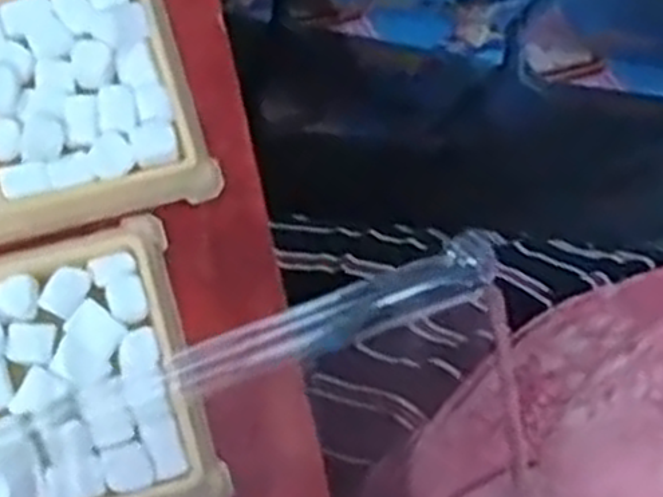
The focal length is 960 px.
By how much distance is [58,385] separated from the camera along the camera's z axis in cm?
25.1

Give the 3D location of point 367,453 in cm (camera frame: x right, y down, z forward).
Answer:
(1.2, 8.6, 43.4)

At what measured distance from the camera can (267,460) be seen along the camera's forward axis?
272mm

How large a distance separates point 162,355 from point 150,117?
0.220 ft

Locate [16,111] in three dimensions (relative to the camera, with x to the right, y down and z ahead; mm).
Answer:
(-90, -39, 262)

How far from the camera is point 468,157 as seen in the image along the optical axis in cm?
80.3

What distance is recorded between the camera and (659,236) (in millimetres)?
993

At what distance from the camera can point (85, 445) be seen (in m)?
0.25

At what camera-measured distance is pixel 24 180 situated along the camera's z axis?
0.26 metres

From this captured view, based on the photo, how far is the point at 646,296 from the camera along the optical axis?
0.43m

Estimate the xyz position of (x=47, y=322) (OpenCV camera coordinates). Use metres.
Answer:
(-0.078, 0.021, 0.256)

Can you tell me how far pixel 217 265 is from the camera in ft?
0.89

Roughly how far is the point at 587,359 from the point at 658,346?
0.280 ft

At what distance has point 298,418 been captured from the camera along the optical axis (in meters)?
0.28
